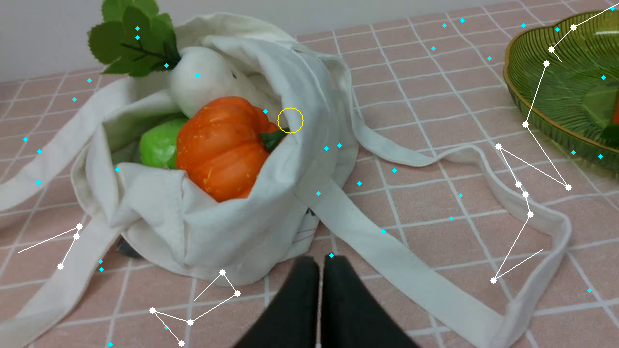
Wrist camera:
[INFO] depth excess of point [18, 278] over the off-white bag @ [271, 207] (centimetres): 7.7
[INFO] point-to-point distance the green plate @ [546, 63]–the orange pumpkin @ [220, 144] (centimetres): 34.3
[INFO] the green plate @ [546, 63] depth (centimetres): 42.7
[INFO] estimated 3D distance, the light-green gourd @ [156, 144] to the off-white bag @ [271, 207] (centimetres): 11.4
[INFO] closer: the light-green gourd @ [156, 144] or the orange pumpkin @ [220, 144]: orange pumpkin
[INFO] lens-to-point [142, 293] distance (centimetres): 28.7
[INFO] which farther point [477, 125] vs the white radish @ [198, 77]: point [477, 125]
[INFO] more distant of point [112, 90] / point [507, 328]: point [112, 90]
